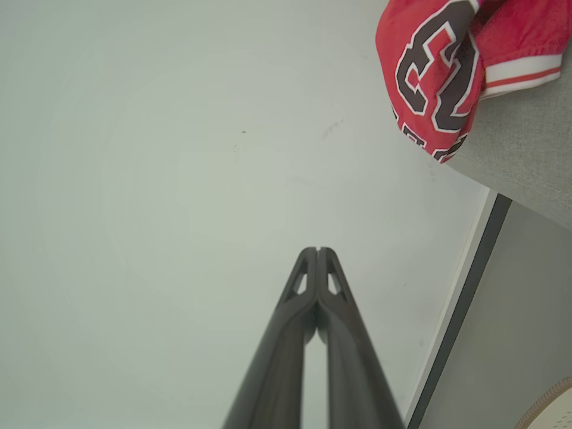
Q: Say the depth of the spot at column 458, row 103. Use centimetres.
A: Its depth is about 18.9 centimetres.
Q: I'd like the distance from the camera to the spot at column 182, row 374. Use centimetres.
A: Looks like 82.9 centimetres.
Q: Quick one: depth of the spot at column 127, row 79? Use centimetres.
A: The depth is 55.9 centimetres.
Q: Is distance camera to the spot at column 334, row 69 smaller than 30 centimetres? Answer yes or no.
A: no
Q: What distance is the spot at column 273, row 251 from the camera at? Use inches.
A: Somewhere near 26.6 inches.
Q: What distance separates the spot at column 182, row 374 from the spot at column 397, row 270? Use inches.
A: approx 26.5 inches
